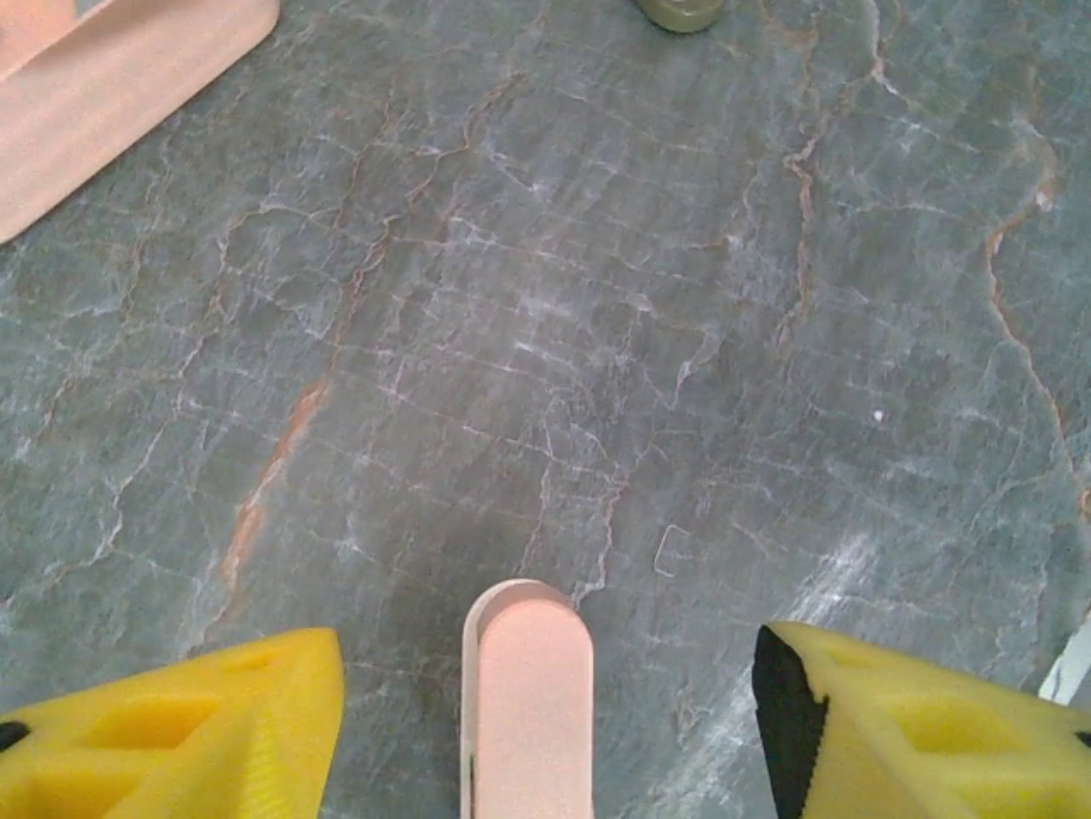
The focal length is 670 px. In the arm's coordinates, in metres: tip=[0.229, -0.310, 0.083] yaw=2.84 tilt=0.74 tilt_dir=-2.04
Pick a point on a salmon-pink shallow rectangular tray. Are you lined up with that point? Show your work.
Salmon-pink shallow rectangular tray: at (92, 81)
Going straight down, the gripper lands at: (524, 645)
Gap right in the image ≈ -0.100 m
Gap up in the image ≈ 0.125 m
Image right, in the arm's axes = (cos(yaw), sin(yaw)) = (cos(2.84), sin(2.84)) = (-0.955, 0.297)
Image up, in the arm's axes = (-sin(yaw), cos(yaw)) = (-0.297, -0.955)
Move = gap right × image right + gap up × image up = -0.100 × (-0.955, 0.297) + 0.125 × (-0.297, -0.955) = (0.058, -0.149) m
New position = tip + move = (0.229, -0.310) + (0.058, -0.149) = (0.287, -0.459) m
Distance to move = √(0.058² + (-0.149)²) = 0.160 m
Lined up (within 0.02 m)? 0.160 ≥ 0.02, so no
